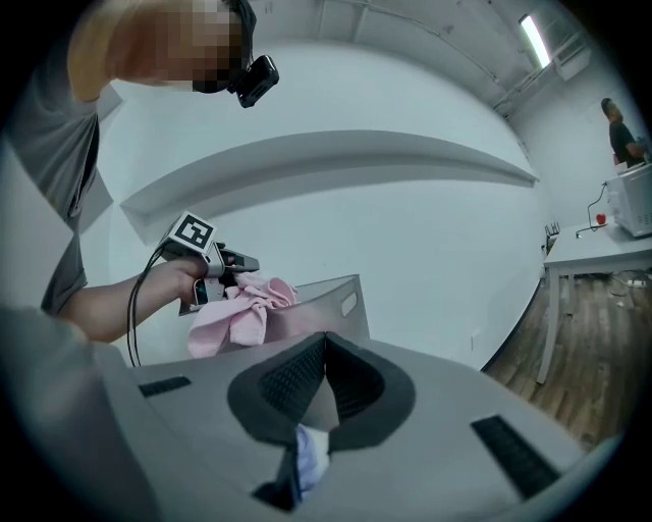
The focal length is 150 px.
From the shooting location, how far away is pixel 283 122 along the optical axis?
42.6 centimetres

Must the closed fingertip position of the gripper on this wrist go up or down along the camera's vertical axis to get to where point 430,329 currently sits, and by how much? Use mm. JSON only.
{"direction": "down", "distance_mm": 271}

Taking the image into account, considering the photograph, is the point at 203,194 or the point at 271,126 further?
the point at 203,194

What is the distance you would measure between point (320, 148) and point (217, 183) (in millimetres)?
440

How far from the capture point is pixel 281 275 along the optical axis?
0.527 meters

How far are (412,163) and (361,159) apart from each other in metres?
0.306

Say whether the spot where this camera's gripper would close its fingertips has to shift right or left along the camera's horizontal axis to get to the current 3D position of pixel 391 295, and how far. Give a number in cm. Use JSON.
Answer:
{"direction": "right", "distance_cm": 27.1}

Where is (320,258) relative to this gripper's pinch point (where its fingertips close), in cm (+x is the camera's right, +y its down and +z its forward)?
(-1.3, -5.7, 44.9)

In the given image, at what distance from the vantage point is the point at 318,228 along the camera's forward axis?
1.858ft

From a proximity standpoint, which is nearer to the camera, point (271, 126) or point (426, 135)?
point (271, 126)

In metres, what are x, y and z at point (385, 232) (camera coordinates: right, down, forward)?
(0.247, -0.109, 0.607)

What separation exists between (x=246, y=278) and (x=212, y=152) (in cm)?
45.5

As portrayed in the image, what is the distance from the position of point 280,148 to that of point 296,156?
0.277 ft

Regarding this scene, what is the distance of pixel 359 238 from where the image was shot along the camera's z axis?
1.924 feet

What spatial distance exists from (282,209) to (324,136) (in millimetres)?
311

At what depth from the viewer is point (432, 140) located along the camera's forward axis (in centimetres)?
55.2

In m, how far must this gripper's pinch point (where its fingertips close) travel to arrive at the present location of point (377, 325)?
0.539

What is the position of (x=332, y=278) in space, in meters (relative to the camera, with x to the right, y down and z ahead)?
(0.024, 0.070, 0.552)

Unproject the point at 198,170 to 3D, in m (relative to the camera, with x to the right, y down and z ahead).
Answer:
(-0.455, -0.316, 0.410)

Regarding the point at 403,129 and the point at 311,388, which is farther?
the point at 403,129

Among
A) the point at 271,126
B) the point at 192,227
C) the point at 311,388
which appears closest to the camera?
the point at 311,388

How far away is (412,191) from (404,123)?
1.054 ft

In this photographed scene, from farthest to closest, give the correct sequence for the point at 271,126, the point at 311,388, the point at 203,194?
1. the point at 203,194
2. the point at 271,126
3. the point at 311,388

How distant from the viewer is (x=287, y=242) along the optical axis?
1.784 feet

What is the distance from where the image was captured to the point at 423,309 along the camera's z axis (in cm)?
59.8

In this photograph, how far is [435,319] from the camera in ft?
1.980

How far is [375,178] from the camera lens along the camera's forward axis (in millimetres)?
632
